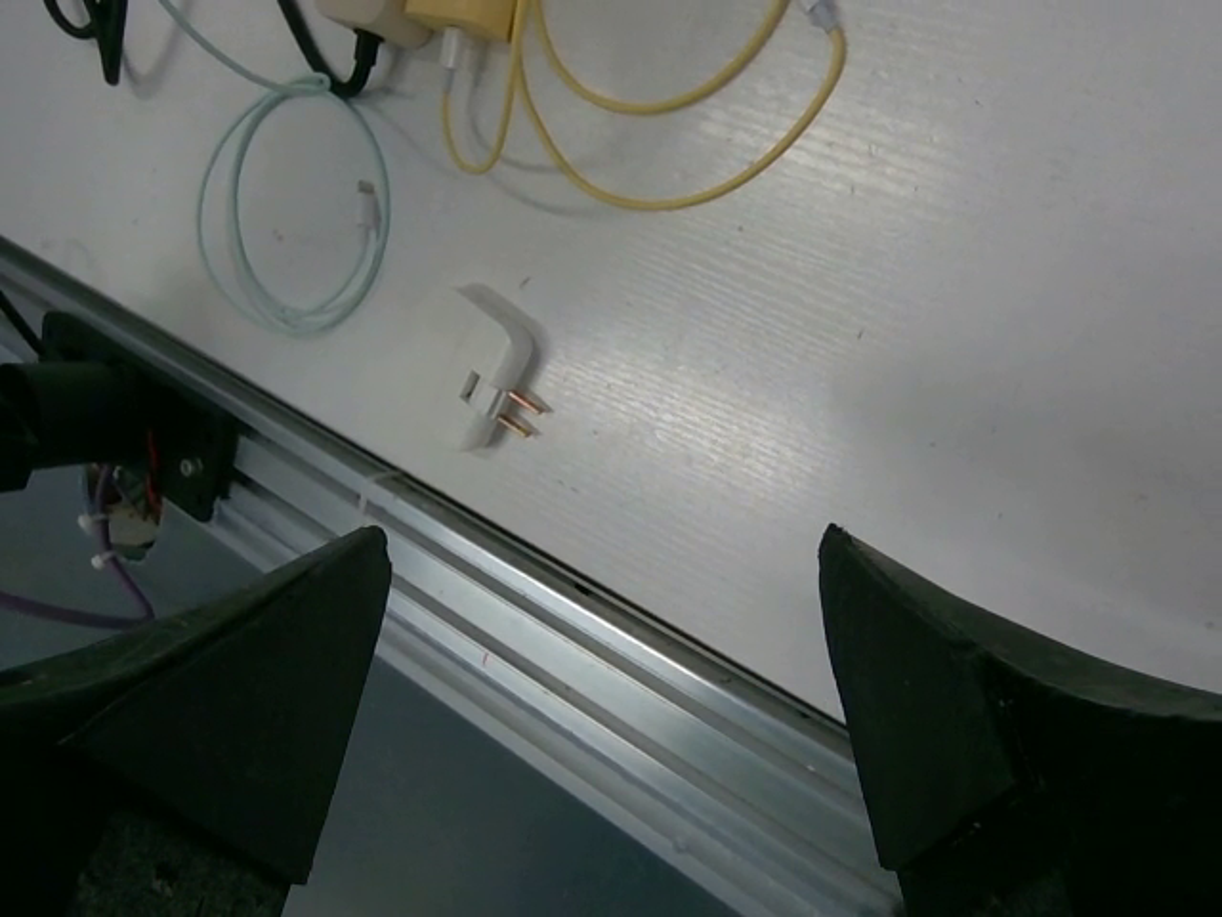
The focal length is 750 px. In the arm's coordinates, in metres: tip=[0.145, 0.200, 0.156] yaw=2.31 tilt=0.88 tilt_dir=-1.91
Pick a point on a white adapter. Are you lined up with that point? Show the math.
White adapter: at (478, 335)
Spot straight below the gripper: (815, 459)
Error right in the picture ≈ -0.144 m
Error up in the picture ≈ 0.047 m
Picture right, in the arm's axes = (cos(yaw), sin(yaw)) = (cos(2.31), sin(2.31)) = (-0.674, 0.739)
Picture up, in the arm's axes = (-sin(yaw), cos(yaw)) = (-0.739, -0.674)
Move = error right × picture right + error up × picture up = -0.144 × (-0.674, 0.739) + 0.047 × (-0.739, -0.674) = (0.062, -0.138) m
New position = tip + move = (0.145, 0.200) + (0.062, -0.138) = (0.207, 0.062) m
Distance to move = √(0.062² + (-0.138)²) = 0.151 m
Lined up (within 0.02 m)? 0.151 ≥ 0.02, so no
